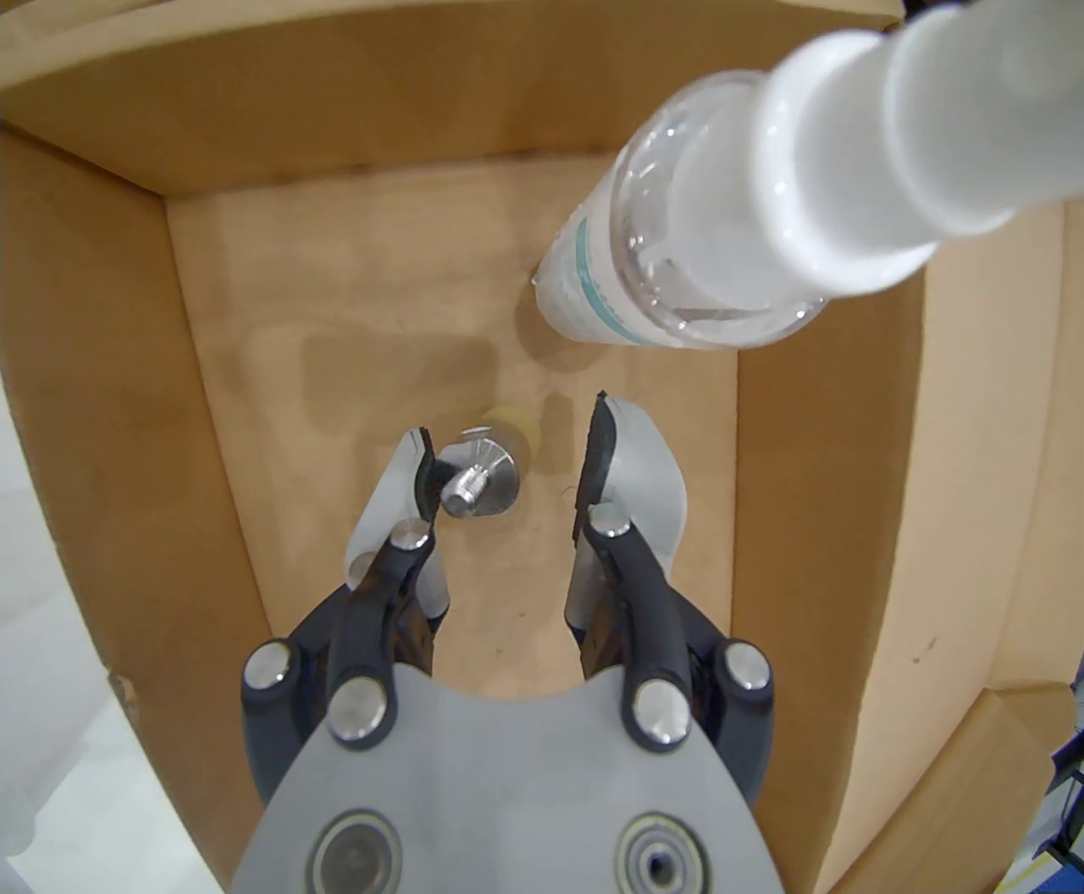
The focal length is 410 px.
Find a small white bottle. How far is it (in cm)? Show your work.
Location: (762, 196)
Opposite edges: (780, 64), (860, 294)
Apparent size = √((860 - 780)² + (294 - 64)²) = 244 px
True size ≈ 2.4 cm
Distance = focal length × true size / apparent size = 410 × 2.4 / 244 = 4.0 cm
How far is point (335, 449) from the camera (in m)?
0.151
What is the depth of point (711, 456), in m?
0.168
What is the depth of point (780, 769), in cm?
16.6
